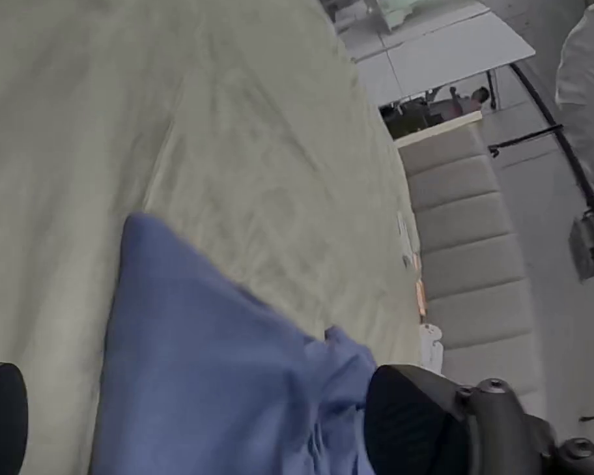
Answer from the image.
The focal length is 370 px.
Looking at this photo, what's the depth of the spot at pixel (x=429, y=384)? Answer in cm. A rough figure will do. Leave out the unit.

9

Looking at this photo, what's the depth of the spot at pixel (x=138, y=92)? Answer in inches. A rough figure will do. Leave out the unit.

6

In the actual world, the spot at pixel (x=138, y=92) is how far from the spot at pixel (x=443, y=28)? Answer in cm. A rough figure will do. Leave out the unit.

392

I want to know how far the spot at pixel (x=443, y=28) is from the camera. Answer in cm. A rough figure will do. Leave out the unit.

317

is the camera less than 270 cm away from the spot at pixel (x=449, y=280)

yep

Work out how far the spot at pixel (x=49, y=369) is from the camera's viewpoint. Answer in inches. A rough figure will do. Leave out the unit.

4

